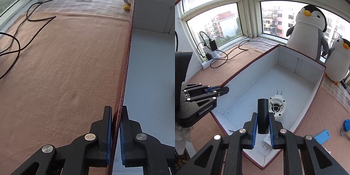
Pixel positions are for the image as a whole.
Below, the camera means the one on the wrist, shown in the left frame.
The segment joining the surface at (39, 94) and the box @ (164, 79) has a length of 0.224 m.
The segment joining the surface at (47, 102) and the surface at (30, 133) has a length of 0.061 m.
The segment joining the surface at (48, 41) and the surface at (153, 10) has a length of 0.246 m.
